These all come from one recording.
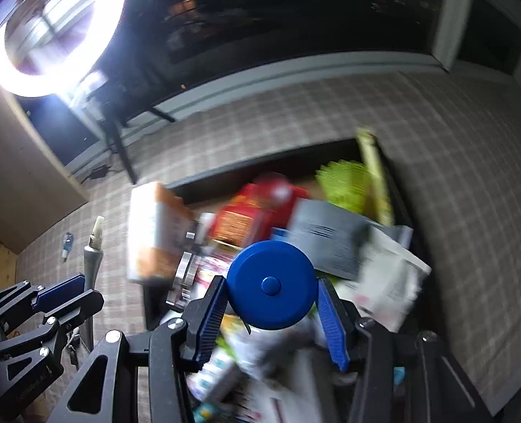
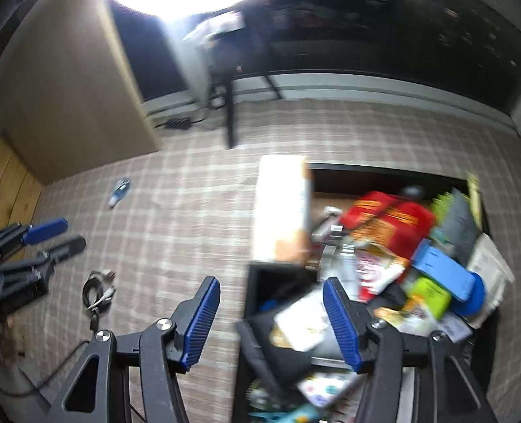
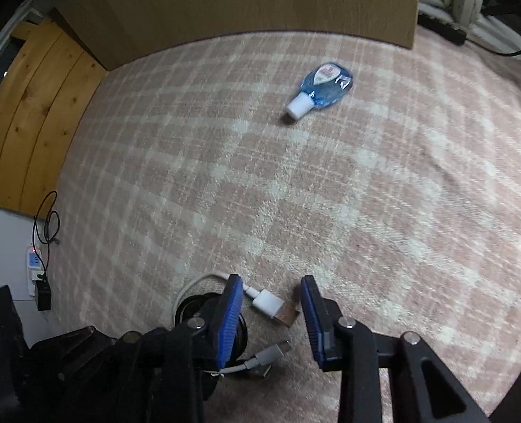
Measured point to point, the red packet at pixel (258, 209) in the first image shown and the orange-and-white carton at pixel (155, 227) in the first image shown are ten centimetres apart.
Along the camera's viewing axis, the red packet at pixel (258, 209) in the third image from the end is twenty centimetres out.
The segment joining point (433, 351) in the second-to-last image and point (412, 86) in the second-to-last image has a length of forty-six centimetres.
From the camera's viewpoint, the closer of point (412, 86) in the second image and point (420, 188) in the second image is point (420, 188) in the second image.
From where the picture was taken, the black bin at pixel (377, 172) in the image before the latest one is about twenty-two centimetres away.
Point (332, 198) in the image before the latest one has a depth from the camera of twenty-five centimetres.
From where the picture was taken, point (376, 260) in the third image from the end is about fifteen centimetres away.
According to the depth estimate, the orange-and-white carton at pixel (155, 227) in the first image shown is nineteen centimetres from the camera.
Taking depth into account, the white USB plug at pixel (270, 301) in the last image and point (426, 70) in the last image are twenty-two centimetres apart.
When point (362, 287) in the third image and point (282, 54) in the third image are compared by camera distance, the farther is point (282, 54) in the third image.
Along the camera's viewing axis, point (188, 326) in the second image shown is seven centimetres out.
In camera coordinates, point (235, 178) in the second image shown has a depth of thirty-one centimetres.
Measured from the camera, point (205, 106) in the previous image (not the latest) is forty centimetres away.
